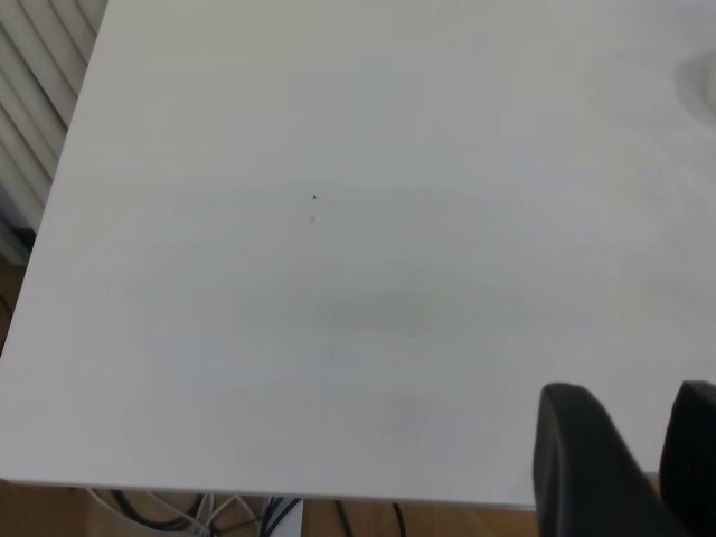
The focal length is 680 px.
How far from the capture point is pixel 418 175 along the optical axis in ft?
1.87

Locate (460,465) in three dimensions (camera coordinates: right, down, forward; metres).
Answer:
(0.063, 0.126, 0.457)

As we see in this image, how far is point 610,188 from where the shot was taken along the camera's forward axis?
559 mm

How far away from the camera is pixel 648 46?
2.068ft

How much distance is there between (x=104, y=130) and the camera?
1.965ft

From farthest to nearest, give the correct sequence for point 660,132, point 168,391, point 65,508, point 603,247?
point 65,508
point 660,132
point 603,247
point 168,391

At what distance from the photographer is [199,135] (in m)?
0.59

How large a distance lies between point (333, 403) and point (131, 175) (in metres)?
0.26

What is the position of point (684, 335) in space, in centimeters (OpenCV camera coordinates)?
(22.9, 4.2, 49.7)

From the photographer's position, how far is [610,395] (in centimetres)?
47.7

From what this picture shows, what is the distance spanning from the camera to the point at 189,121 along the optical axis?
0.60 metres

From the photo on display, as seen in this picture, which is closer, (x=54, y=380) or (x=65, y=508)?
(x=54, y=380)

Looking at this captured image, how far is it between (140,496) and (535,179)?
2.793 ft

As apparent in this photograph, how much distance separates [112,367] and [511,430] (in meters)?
0.28

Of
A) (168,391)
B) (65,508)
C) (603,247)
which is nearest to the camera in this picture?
(168,391)

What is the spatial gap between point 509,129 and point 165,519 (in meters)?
0.82

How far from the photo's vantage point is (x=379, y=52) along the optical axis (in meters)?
0.64

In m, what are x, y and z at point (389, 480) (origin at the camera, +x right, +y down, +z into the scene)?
(0.016, 0.135, 0.454)

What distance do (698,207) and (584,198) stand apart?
8.8cm

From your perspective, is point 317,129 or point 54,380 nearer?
point 54,380

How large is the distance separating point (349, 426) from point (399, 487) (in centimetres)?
5.2

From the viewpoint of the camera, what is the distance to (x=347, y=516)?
3.558 ft
